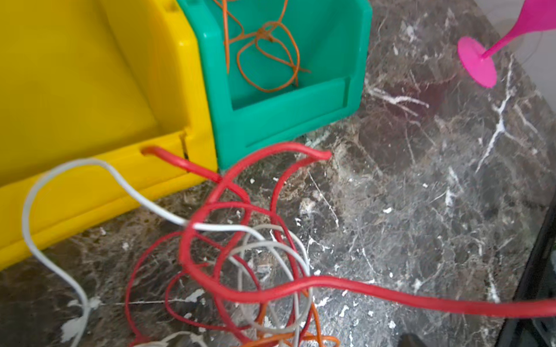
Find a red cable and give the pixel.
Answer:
(377, 293)

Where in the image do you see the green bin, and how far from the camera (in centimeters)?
[289,121], 18.3 centimeters

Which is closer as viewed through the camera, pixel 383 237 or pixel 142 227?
pixel 142 227

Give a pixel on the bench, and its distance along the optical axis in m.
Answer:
(423, 196), 0.260 m

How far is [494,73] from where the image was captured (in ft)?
1.278

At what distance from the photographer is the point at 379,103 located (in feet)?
0.917

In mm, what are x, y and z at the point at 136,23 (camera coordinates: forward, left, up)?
(150, 69, 68)

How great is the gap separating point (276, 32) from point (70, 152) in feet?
0.532

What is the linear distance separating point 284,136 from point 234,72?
0.241 feet

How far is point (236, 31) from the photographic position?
0.782 feet

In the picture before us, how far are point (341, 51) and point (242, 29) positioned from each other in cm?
8.5

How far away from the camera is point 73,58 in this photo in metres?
0.184

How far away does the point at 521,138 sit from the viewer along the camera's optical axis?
1.198ft

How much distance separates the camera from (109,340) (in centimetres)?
14.5

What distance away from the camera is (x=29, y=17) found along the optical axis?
0.599ft

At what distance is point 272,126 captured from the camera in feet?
0.578

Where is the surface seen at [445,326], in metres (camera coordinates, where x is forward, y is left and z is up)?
(0.220, -0.135, -0.116)

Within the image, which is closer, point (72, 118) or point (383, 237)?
point (72, 118)

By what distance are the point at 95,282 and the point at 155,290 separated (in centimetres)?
2.8

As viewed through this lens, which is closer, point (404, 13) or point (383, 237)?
point (383, 237)
